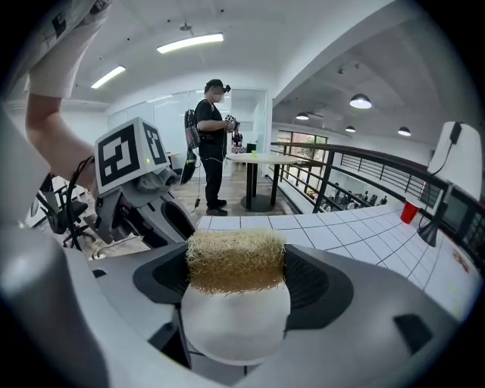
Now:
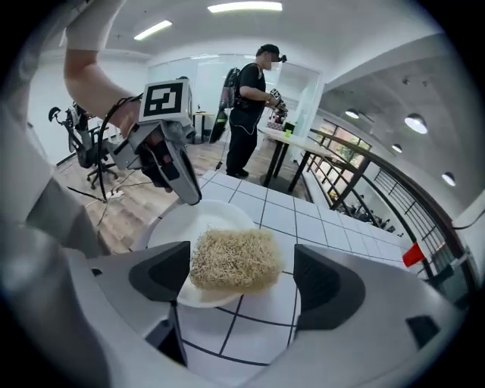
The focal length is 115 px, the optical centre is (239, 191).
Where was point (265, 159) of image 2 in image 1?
[239, 183]
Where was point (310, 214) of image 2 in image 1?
[314, 224]
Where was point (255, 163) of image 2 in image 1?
[230, 189]
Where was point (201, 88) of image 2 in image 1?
[161, 130]
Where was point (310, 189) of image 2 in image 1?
[289, 196]
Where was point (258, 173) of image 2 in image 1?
[237, 198]
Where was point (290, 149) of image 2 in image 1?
[259, 167]
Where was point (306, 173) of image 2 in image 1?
[280, 183]
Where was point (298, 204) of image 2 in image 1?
[300, 220]
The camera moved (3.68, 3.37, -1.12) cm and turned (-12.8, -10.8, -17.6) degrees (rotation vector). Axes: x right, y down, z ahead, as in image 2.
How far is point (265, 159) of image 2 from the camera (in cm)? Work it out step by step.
Match in image 1: (239, 183)
Lens distortion: small
Without the rotation = (239, 183) rotated by (12.8, 10.8, 17.6) degrees = (268, 160)
Parallax in x = 268 - 265 = 3 px, too small to triangulate
Depth by eye: about 259.4 cm
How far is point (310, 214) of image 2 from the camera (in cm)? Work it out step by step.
Match in image 1: (314, 224)
Lens distortion: too large to triangulate
Depth by eye: about 23.6 cm
